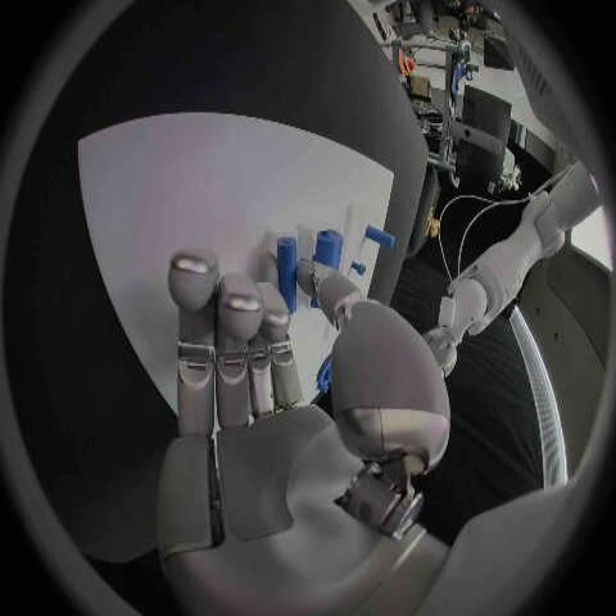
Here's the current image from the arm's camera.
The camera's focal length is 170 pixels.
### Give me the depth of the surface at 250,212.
approx. 110 mm

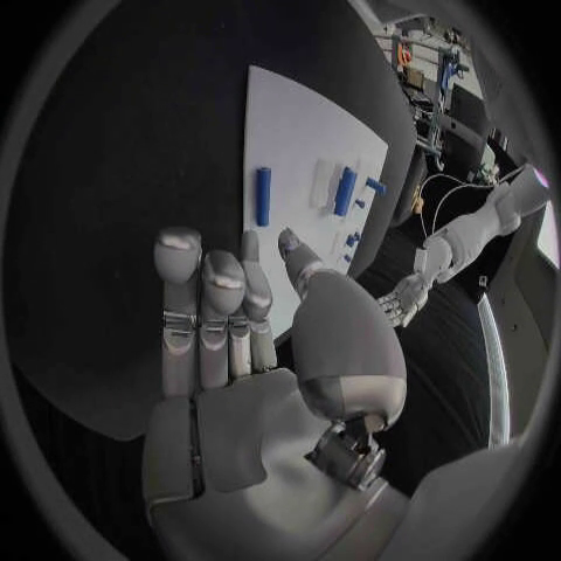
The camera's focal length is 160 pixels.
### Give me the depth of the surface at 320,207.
approx. 236 mm

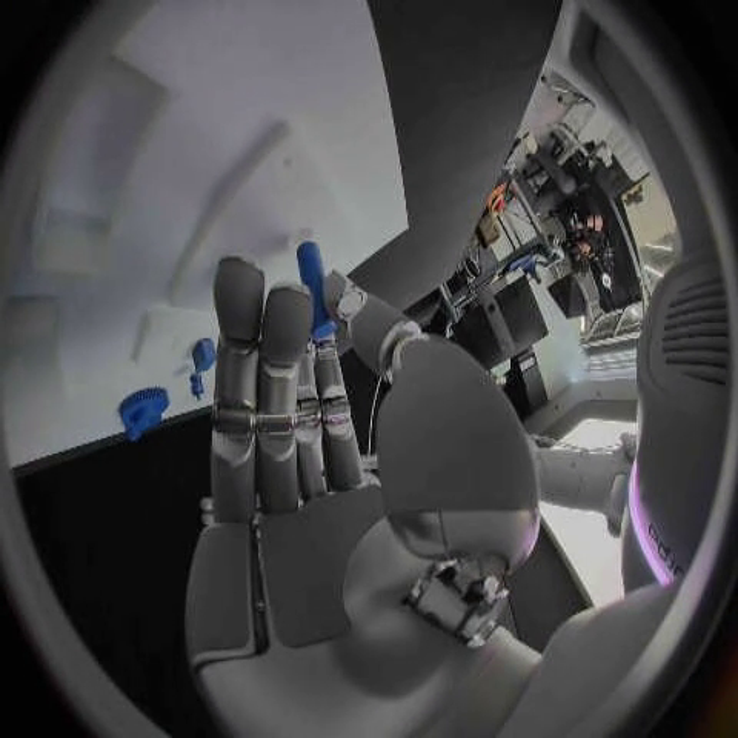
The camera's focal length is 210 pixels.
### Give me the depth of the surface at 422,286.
approx. 479 mm

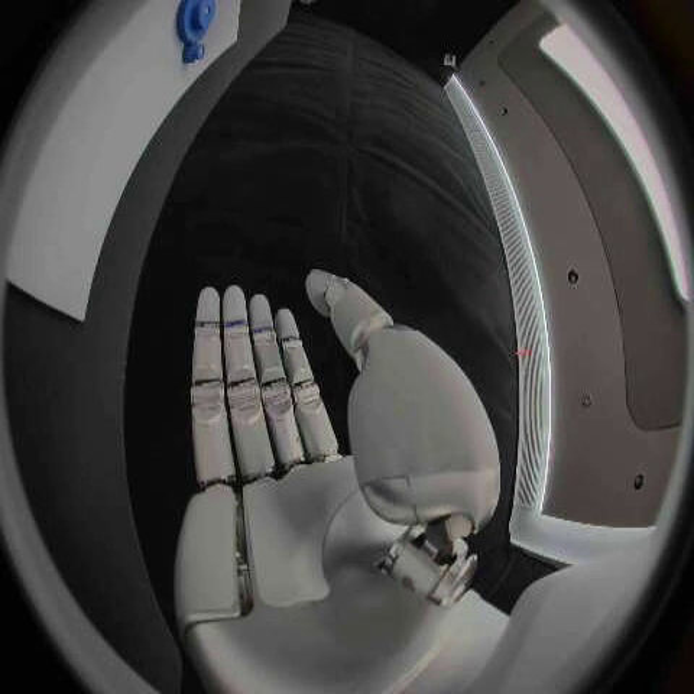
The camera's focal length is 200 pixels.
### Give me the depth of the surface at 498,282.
approx. 1081 mm

